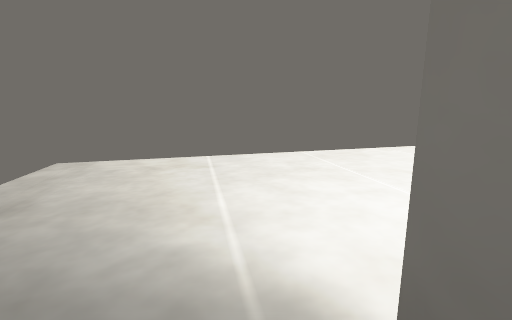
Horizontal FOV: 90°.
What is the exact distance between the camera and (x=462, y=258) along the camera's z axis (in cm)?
16.9

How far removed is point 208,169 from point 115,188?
40.2cm

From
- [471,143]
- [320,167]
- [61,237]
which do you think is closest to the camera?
[471,143]

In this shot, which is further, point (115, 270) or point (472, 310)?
point (115, 270)

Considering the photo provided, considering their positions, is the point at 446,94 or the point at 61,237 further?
the point at 61,237

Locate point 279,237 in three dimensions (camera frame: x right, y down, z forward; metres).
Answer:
(0.051, 0.167, 0.556)

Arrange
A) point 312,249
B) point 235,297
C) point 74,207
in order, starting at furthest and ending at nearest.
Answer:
point 74,207 → point 312,249 → point 235,297

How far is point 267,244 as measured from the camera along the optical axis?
528 millimetres

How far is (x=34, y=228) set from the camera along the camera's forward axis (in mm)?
612

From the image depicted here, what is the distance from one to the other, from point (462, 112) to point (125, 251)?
0.56 m

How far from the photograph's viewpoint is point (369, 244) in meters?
0.52

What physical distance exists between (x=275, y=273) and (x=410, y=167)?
41.05 inches

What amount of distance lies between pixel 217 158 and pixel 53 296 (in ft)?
3.67

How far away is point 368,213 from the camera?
2.228 ft

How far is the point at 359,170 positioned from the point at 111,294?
3.399 feet

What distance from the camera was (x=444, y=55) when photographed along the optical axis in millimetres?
174

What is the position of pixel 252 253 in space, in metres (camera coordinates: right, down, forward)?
(-0.007, 0.179, 0.495)

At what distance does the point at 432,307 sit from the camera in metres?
0.19

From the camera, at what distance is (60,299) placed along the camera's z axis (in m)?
0.38

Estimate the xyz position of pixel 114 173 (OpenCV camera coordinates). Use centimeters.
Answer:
(-62.8, 6.0, 114.7)

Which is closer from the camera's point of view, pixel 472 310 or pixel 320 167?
pixel 472 310

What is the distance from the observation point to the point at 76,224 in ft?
2.07

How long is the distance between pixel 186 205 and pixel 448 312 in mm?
662
